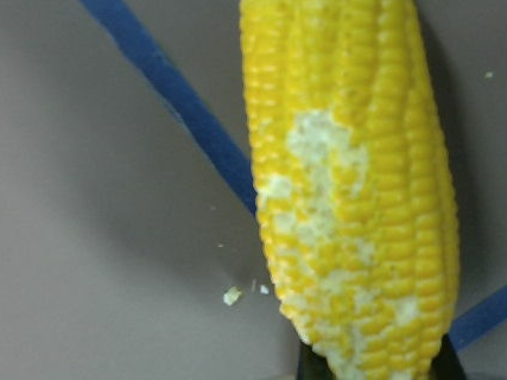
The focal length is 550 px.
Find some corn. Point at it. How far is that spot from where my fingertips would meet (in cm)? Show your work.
Where the fingertips would meet: at (371, 351), depth: about 16.0 cm
Corn: at (353, 182), depth: about 11.4 cm
Forward = object depth - fingertip depth = 11.4 - 16.0 = -4.6 cm
Right of the fingertips: about -0.7 cm
Down from the fingertips: about -5.2 cm
Distance = sqrt(forward^2 + right^2 + down^2) = sqrt((-4.6)^2 + (-0.7)^2 + (-5.2)^2) = 7.0 cm
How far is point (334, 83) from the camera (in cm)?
11.3
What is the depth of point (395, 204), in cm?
11.6
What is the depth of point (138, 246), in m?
0.17
